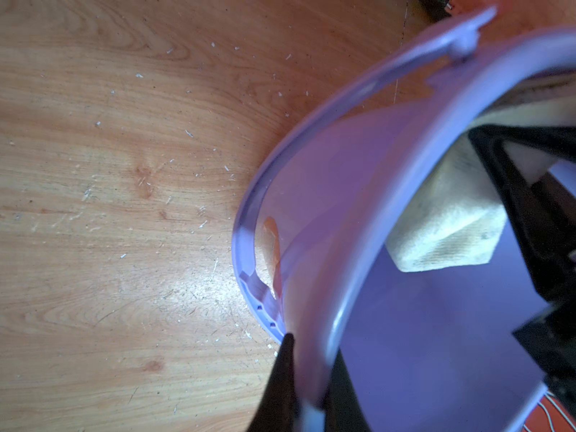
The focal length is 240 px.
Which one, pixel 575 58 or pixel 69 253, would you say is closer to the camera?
pixel 575 58

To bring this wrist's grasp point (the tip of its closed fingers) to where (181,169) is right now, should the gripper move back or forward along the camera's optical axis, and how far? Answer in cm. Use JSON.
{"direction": "forward", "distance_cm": 12.0}

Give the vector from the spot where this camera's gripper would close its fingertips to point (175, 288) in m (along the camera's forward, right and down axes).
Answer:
(0.142, -0.112, 0.015)

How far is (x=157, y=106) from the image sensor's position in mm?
200

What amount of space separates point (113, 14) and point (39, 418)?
31.3 centimetres

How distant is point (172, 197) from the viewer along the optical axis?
219 millimetres

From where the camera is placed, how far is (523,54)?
0.186 feet

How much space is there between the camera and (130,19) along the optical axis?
0.601 feet

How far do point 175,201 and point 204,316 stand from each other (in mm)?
112

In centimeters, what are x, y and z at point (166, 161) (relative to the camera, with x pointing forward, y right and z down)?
(21.1, -10.0, -4.3)

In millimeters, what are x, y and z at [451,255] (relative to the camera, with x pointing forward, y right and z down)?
(138, 99, 22)

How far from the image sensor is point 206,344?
0.261 metres

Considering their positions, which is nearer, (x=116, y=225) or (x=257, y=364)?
(x=116, y=225)

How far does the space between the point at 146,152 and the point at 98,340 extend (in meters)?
0.160

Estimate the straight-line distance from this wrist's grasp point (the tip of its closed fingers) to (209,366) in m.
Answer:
0.218

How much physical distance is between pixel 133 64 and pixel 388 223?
0.724 ft

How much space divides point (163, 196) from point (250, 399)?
23.9cm

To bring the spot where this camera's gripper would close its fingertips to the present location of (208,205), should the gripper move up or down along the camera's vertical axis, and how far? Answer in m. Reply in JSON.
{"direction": "up", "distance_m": 0.057}

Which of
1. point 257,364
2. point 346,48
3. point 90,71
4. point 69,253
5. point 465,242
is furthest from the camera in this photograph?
point 257,364

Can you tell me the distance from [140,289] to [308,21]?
273mm

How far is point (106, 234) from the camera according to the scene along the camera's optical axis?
0.212 meters

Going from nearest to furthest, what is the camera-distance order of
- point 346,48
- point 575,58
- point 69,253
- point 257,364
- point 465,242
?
point 575,58
point 465,242
point 69,253
point 346,48
point 257,364

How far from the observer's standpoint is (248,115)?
0.726ft

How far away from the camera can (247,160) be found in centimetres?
23.0

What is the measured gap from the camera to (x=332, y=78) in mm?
236

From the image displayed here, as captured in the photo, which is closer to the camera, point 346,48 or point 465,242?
point 465,242

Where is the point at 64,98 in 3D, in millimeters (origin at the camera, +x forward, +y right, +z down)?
(184, -157, -78)
